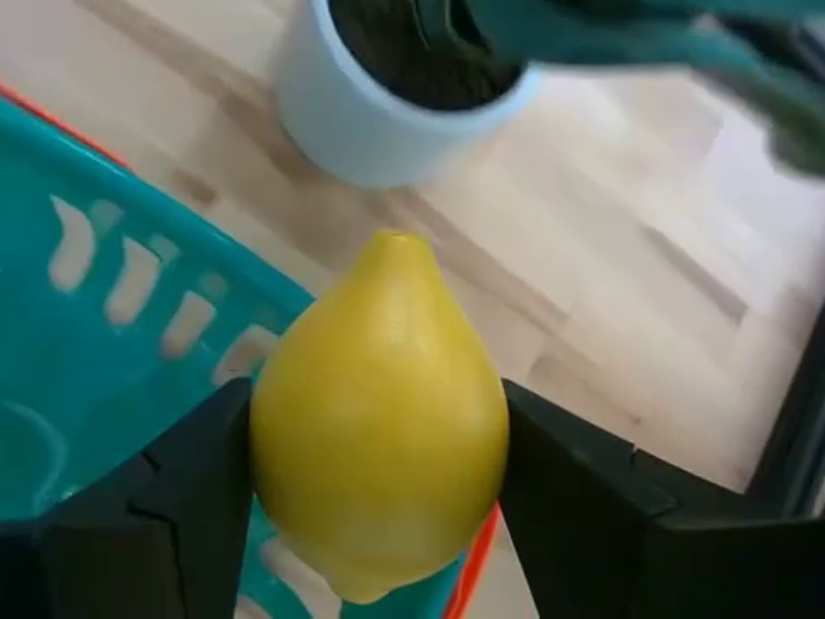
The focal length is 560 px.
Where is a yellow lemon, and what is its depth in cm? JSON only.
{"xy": [375, 413], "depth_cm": 8.0}
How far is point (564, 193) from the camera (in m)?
0.30
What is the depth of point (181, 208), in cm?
15.5
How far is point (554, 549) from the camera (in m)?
0.08
